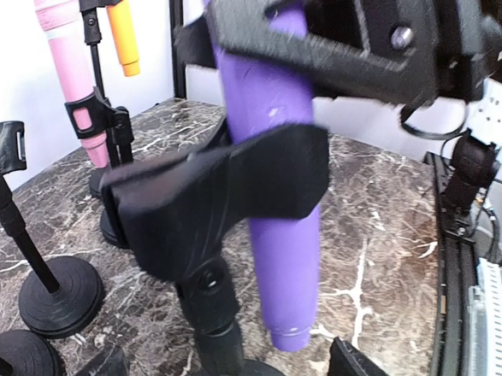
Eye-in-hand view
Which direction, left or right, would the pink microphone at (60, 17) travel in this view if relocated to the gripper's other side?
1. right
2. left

1

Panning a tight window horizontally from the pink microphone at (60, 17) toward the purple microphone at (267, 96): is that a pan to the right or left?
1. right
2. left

1

